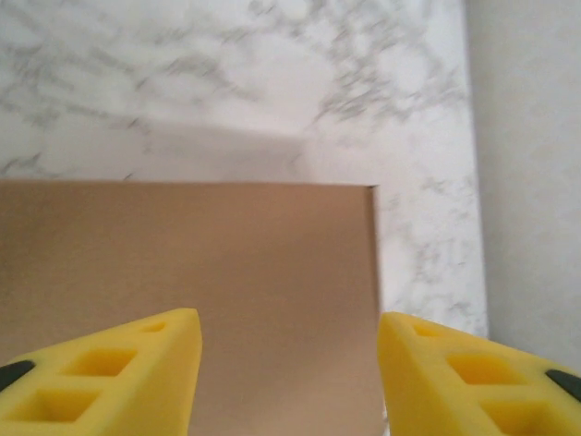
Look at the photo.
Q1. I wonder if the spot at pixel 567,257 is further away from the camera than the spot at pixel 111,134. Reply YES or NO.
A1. YES

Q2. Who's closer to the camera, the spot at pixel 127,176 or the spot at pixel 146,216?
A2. the spot at pixel 146,216

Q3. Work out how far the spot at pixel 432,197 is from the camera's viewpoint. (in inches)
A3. 17.4 inches

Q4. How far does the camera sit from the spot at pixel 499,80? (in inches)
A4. 22.7 inches

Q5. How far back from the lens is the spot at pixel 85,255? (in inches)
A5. 5.3 inches

